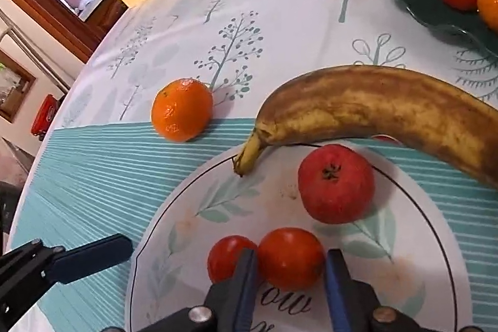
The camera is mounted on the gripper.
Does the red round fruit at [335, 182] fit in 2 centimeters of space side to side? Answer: no
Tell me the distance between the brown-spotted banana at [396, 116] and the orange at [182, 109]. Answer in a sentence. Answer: The distance from the brown-spotted banana at [396, 116] to the orange at [182, 109] is 13.5 centimeters.
